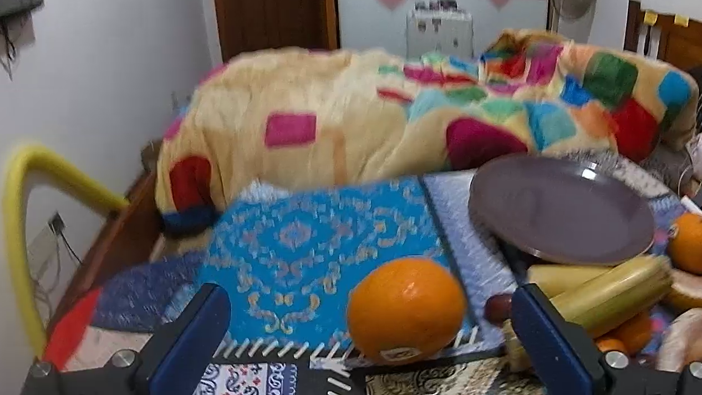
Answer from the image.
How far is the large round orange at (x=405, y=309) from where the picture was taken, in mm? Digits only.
165
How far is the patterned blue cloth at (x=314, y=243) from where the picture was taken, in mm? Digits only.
293
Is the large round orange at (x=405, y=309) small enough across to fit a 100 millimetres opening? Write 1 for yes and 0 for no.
1
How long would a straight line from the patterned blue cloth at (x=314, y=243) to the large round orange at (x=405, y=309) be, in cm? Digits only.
14.5
